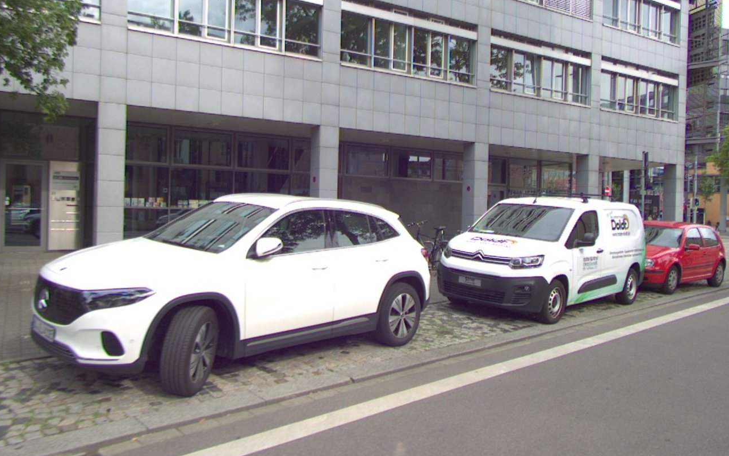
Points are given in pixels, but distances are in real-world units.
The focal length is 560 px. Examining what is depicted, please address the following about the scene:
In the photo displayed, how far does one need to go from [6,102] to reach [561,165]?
78.4 feet

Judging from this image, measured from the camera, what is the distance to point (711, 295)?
1171cm

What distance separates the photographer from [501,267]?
26.7 feet

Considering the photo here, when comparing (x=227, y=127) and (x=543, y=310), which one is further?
(x=227, y=127)

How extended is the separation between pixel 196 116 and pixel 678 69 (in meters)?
21.5

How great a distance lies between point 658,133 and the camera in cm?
2480

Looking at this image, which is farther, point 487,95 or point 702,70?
point 702,70

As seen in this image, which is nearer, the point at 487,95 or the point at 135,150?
the point at 487,95

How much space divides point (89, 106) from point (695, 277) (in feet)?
48.1

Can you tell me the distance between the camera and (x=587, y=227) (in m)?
9.59

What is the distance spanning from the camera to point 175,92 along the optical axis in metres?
13.8

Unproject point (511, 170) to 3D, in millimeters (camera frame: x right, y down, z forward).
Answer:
(6092, -2334, 23939)

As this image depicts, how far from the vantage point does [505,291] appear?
26.8 ft

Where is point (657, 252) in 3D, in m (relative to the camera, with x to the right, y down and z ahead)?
(5.94, 0.47, 11.99)

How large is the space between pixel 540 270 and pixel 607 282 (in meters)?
2.05

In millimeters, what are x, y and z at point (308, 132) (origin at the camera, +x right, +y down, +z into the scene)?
(-1851, -2980, 18124)

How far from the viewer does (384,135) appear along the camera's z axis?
18711mm

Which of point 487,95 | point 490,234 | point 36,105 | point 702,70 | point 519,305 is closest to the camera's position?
point 519,305

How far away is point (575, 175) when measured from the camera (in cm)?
2603

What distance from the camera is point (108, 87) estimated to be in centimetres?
1298

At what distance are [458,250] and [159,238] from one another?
4.83 m

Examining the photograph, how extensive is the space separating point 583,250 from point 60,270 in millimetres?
7275

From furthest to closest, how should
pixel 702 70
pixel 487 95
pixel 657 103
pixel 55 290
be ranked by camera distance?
pixel 702 70, pixel 657 103, pixel 487 95, pixel 55 290
